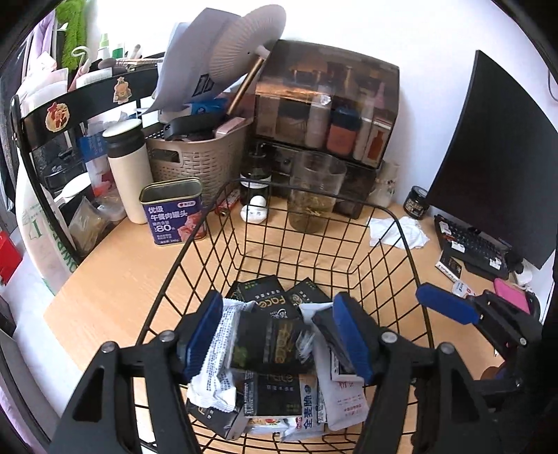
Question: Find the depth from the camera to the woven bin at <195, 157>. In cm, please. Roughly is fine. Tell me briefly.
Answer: Its depth is about 29 cm.

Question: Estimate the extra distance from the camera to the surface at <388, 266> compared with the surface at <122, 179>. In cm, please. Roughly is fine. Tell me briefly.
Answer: About 7 cm further away.

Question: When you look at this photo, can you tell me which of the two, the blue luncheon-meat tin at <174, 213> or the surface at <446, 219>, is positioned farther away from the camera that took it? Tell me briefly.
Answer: The surface at <446, 219> is deeper.

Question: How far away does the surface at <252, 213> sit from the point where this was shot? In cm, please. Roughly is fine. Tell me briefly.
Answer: 36 cm.

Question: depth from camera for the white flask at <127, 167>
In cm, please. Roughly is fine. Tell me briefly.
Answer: Estimated at 26 cm.

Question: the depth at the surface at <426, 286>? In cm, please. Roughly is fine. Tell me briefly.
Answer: The camera is 13 cm from the surface at <426, 286>.

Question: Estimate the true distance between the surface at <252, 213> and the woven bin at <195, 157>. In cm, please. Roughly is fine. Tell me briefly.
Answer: roughly 13 cm

